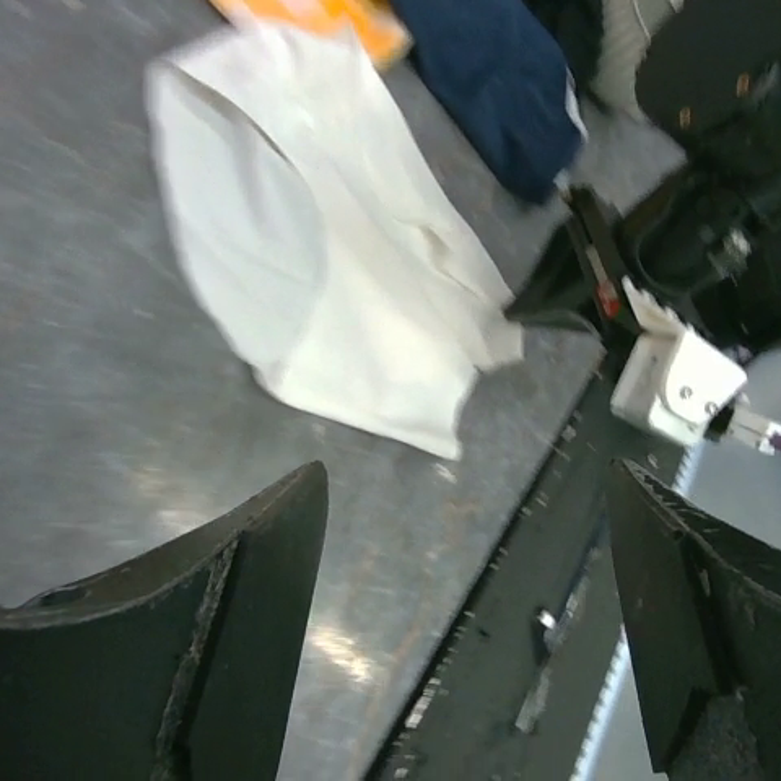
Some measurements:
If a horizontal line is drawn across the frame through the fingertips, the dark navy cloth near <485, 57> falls above it.
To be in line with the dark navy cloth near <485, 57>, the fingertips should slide 1.3 centimetres to the right.
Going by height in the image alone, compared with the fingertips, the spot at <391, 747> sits lower.
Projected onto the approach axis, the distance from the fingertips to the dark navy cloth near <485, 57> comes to 39.3 centimetres.
